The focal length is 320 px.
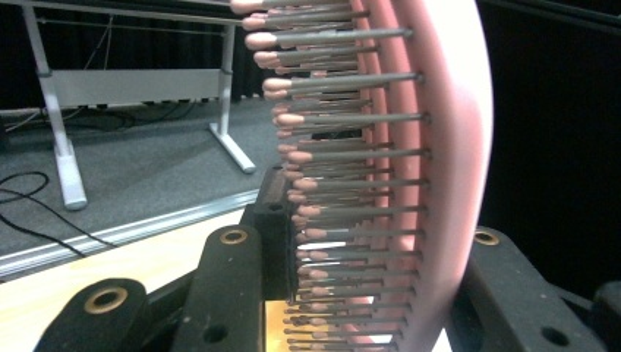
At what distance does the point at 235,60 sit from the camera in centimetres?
206.5

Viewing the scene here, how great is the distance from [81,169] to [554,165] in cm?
176.7

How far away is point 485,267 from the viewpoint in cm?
6.4

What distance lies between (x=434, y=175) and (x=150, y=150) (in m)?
1.76

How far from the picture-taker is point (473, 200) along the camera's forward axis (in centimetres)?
5.9

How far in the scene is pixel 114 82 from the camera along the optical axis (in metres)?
1.40

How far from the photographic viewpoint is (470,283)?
0.07 m

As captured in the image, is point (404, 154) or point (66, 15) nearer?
point (404, 154)

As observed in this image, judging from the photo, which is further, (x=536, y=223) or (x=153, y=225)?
(x=153, y=225)

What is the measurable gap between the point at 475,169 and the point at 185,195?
1462mm

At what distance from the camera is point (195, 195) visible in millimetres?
1409

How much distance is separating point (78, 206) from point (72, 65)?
0.70 m

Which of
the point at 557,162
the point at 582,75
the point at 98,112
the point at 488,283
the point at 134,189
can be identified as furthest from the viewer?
the point at 98,112

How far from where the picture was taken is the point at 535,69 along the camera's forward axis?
901 mm

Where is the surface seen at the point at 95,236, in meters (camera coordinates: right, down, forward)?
(-0.765, 0.215, 1.126)

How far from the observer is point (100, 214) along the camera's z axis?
121.0 cm

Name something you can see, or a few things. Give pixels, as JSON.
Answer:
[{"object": "bristles", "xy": [344, 154]}]

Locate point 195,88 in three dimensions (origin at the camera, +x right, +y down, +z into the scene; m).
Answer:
(-0.590, -0.451, 1.628)
